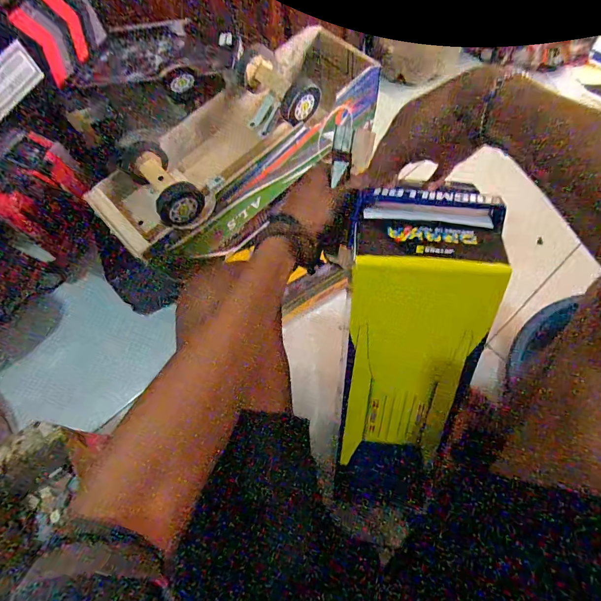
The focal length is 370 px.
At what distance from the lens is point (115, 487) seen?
23.3 cm

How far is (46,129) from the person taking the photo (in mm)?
612

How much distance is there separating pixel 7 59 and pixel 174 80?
22.6cm

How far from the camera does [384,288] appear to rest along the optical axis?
1.167 feet

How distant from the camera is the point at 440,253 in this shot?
0.338 metres

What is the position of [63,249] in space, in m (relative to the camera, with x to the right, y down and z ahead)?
(-0.411, -0.088, 0.647)

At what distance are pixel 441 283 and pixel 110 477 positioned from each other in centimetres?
30.1

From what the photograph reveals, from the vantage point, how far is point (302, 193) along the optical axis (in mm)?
613

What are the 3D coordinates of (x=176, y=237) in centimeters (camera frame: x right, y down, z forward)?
(-16.8, -8.5, 50.5)

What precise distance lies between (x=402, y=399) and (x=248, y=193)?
0.358 meters

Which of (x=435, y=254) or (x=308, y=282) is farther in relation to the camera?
(x=308, y=282)

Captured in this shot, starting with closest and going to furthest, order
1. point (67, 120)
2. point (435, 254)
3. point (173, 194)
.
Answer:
point (435, 254), point (173, 194), point (67, 120)

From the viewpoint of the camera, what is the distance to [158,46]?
63.3 centimetres

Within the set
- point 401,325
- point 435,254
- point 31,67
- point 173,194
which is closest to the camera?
point 435,254

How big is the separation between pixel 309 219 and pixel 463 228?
318mm

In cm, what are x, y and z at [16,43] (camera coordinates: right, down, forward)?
(-40.2, -36.3, 52.8)

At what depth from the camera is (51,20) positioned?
0.559 metres

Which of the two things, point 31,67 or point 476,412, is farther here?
point 31,67

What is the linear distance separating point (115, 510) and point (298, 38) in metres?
0.650

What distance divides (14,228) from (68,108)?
242 mm

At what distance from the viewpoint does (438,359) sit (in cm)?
39.4

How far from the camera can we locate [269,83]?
54.0 centimetres

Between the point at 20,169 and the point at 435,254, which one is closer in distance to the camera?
the point at 435,254
